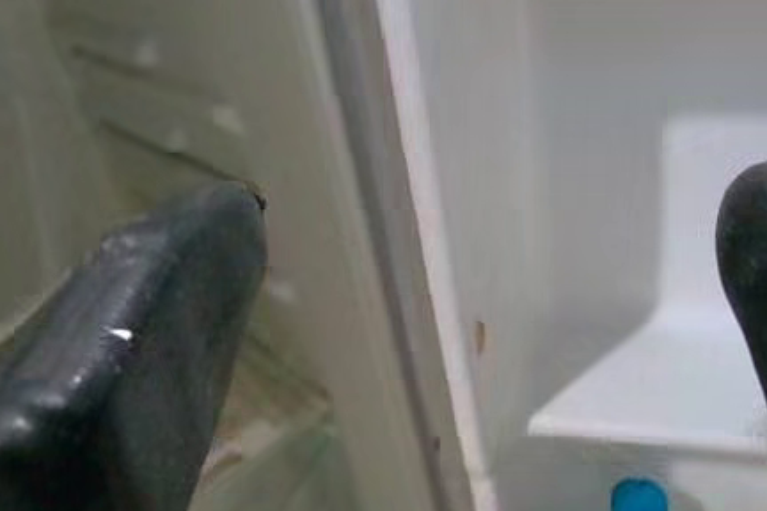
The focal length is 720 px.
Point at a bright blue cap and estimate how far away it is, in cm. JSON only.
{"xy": [640, 504], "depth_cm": 36.3}
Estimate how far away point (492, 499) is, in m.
0.320
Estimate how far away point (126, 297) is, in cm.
6.6
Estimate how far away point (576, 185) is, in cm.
31.6
